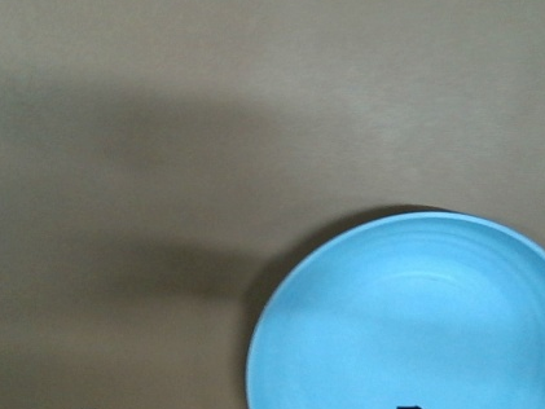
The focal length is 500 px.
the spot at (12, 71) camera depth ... 10.9 inches
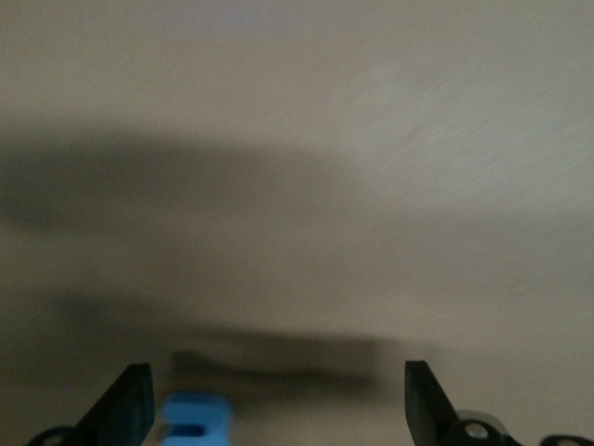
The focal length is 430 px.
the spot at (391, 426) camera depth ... 6.8 inches
